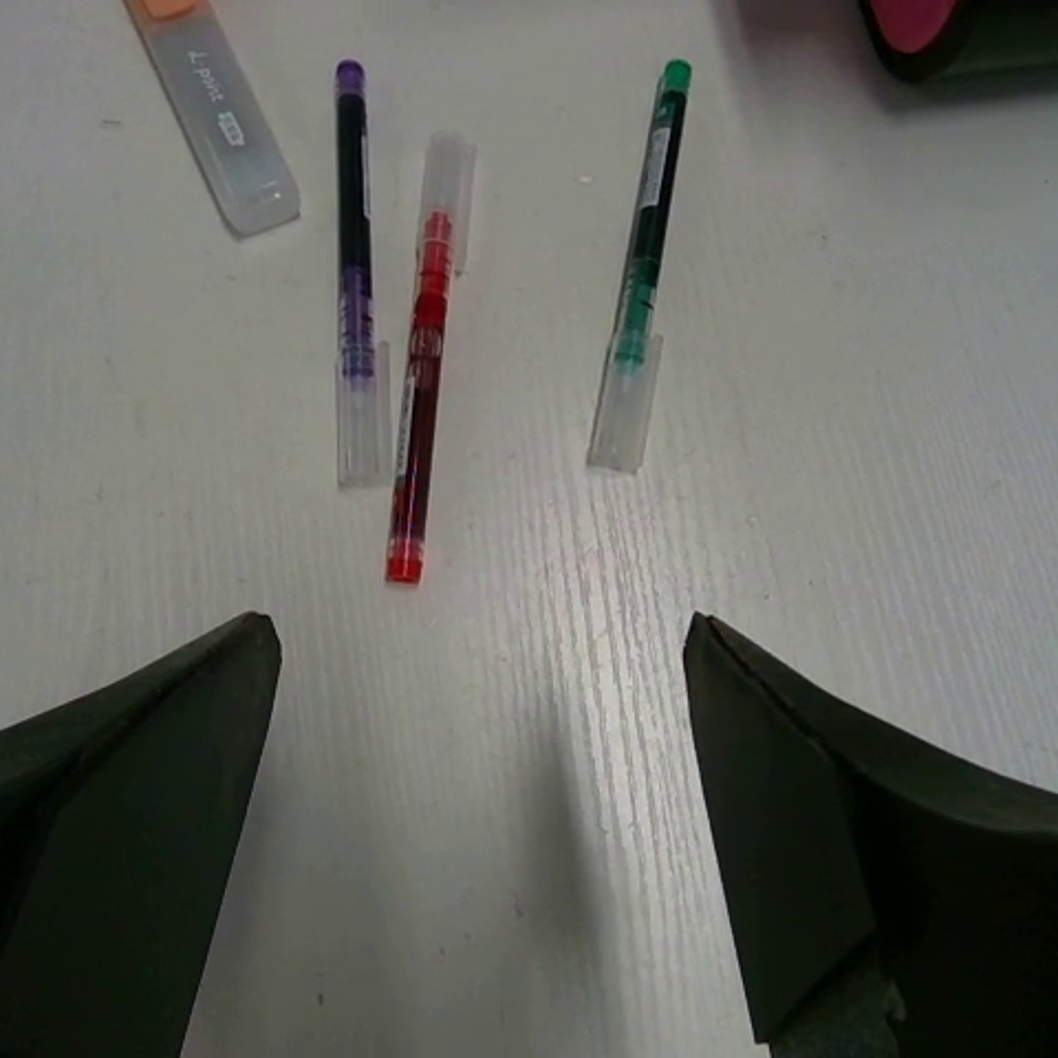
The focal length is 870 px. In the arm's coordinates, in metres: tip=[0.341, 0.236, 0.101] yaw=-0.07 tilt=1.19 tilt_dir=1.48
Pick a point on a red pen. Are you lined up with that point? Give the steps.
Red pen: pixel (444, 214)
Spot straight below the gripper: (470, 697)
Gap right in the picture ~ -0.012 m
Gap up in the picture ~ 0.145 m
Picture right, in the arm's axes = (cos(yaw), sin(yaw)) = (cos(-0.07), sin(-0.07)) = (0.998, -0.070)
Picture up, in the arm's axes = (-sin(yaw), cos(yaw)) = (0.070, 0.998)
Move = gap right * picture right + gap up * picture up = -0.012 * (0.998, -0.070) + 0.145 * (0.070, 0.998) = (-0.002, 0.146) m
Target = tip + move = (0.341, 0.236) + (-0.002, 0.146) = (0.339, 0.382) m
Distance to move = sqrt((-0.002)**2 + 0.146**2) = 0.146 m
Lined up (within 0.02 m)? 0.146 >= 0.02, so no
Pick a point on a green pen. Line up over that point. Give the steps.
Green pen: pixel (635, 351)
Spot straight below the gripper: (470, 697)
Gap right in the picture ~ 0.045 m
Gap up in the picture ~ 0.099 m
Picture right, in the arm's axes = (cos(yaw), sin(yaw)) = (cos(-0.07), sin(-0.07)) = (0.998, -0.070)
Picture up, in the arm's axes = (-sin(yaw), cos(yaw)) = (0.070, 0.998)
Move = gap right * picture right + gap up * picture up = 0.045 * (0.998, -0.070) + 0.099 * (0.070, 0.998) = (0.052, 0.096) m
Target = tip + move = (0.341, 0.236) + (0.052, 0.096) = (0.393, 0.332) m
Distance to move = sqrt(0.052**2 + 0.096**2) = 0.109 m
Already lined up (within 0.02 m)? 0.109 >= 0.02, so no
